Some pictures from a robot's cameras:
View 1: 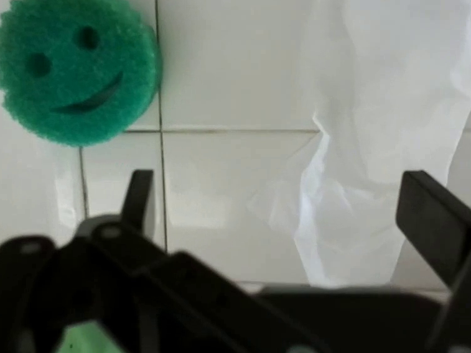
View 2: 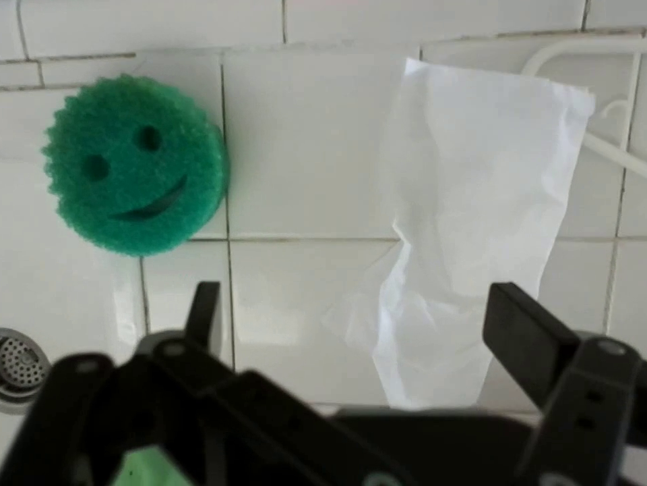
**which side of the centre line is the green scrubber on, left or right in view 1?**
left

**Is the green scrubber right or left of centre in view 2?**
left

